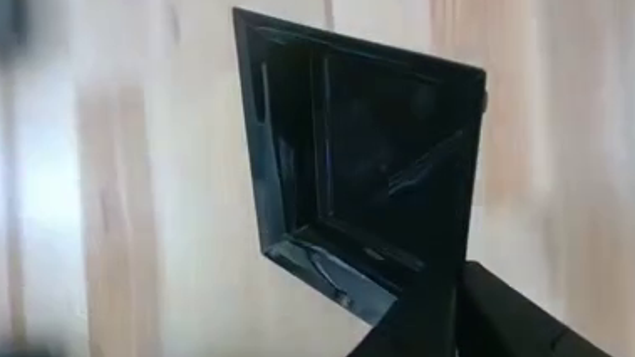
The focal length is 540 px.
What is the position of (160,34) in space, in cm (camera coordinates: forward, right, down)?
(27.3, -7.3, -6.8)

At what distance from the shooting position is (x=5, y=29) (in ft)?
0.97

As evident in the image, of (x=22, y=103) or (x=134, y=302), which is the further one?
(x=22, y=103)

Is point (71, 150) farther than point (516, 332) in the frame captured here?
Yes

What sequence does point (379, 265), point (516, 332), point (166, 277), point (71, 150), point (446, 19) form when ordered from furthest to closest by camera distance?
1. point (71, 150)
2. point (166, 277)
3. point (446, 19)
4. point (379, 265)
5. point (516, 332)

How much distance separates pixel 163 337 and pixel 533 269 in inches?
6.74

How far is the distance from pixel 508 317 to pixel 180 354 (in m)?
0.21

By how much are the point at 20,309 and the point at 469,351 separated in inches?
10.60

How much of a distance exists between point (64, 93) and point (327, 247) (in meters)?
0.21

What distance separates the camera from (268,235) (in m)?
0.14

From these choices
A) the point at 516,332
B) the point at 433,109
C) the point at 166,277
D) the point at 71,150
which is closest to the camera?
the point at 516,332

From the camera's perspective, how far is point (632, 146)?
198mm

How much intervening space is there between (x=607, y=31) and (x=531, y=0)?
0.108 feet

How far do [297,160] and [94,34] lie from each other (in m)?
0.20

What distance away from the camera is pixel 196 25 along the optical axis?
26.6 cm

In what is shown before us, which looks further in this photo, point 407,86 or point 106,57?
point 106,57

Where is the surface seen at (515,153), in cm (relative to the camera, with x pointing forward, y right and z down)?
(21.4, 8.1, -1.0)

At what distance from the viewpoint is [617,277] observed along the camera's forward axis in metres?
0.20

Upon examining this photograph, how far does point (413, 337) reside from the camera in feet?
0.23

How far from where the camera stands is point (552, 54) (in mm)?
211

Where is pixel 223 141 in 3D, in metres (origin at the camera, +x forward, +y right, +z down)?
(0.258, -0.041, -0.017)

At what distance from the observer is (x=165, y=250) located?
0.27m

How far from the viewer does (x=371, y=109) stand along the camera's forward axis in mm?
108
